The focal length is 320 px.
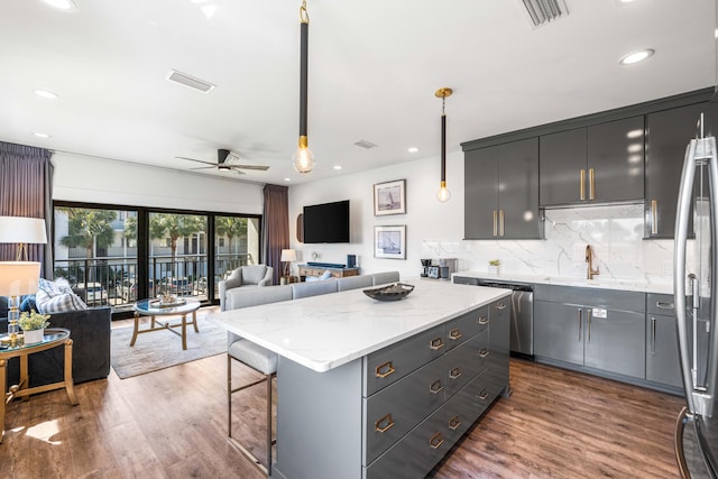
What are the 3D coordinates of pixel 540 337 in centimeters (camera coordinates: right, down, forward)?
(193, 104, 338)

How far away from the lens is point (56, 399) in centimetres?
265

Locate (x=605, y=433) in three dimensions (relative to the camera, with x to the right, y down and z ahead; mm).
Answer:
(1697, 1338, 2189)

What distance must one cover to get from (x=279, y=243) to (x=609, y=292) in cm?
593

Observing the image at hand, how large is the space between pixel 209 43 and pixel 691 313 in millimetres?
2693

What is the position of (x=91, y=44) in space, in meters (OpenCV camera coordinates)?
(-1.75, -1.28, 2.08)

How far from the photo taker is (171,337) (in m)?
4.31

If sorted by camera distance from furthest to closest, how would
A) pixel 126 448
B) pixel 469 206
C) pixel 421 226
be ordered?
pixel 421 226
pixel 469 206
pixel 126 448

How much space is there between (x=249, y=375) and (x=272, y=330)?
202 centimetres

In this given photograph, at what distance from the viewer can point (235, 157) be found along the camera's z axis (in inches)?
185

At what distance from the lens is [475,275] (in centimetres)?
393

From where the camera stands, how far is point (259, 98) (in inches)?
113

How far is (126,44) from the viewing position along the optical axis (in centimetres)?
206

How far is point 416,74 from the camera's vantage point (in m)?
2.45

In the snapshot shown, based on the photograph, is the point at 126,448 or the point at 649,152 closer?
the point at 126,448

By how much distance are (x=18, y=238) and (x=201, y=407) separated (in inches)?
128

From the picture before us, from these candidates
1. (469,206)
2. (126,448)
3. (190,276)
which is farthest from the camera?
(190,276)

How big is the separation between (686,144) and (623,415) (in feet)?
7.82

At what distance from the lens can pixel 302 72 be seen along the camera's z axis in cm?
153

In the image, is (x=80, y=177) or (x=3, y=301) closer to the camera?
(x=3, y=301)

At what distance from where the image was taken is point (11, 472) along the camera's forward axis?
182 centimetres

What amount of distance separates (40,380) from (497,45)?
4461 millimetres

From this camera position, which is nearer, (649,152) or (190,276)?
(649,152)
